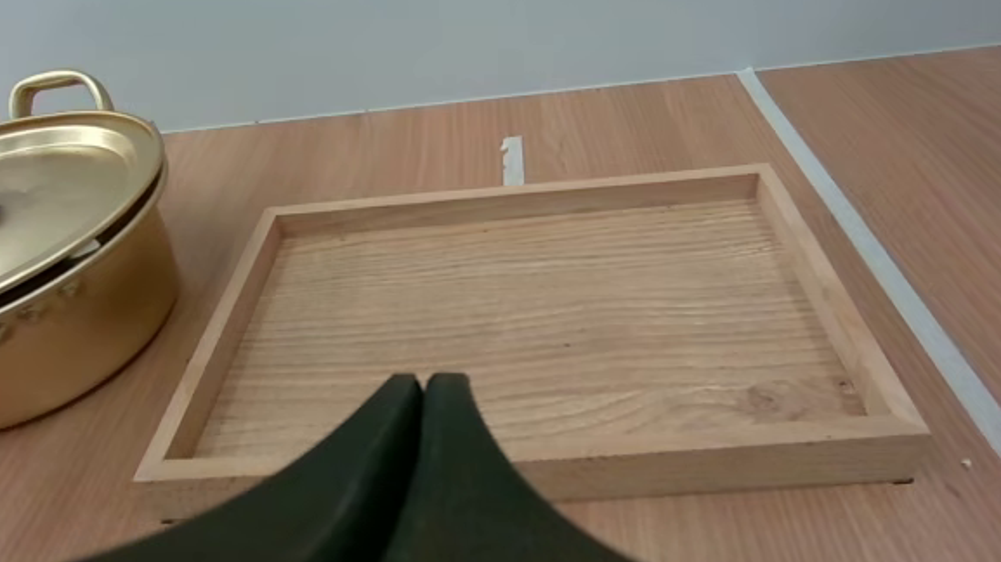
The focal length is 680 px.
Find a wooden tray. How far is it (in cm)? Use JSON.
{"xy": [531, 458], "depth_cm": 21.6}
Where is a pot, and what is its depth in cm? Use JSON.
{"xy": [39, 274], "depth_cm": 24.7}
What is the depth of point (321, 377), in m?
0.273
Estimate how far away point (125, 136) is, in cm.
32.7
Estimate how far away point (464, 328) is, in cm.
28.6
